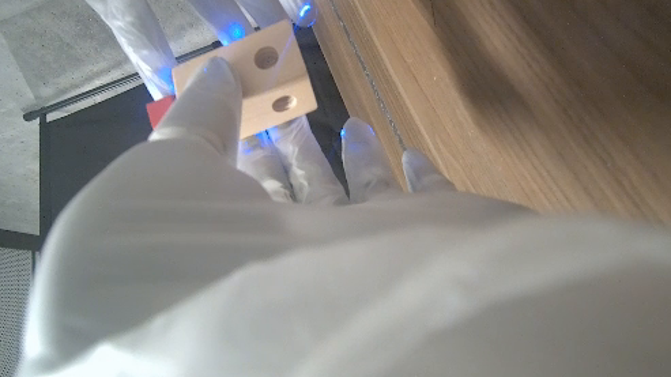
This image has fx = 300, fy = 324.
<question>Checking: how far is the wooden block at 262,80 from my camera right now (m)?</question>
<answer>Around 0.132 meters.</answer>
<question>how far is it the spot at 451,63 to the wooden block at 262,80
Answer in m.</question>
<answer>Around 0.153 meters.</answer>
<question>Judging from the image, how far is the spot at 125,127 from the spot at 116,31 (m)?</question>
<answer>Around 0.838 meters.</answer>
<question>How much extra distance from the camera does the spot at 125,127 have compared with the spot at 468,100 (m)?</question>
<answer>Around 0.597 meters.</answer>
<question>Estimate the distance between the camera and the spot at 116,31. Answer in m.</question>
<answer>Around 0.137 meters.</answer>
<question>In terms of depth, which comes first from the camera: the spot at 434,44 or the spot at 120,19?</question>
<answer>The spot at 120,19.</answer>
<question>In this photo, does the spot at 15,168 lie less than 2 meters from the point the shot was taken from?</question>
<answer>Yes.</answer>
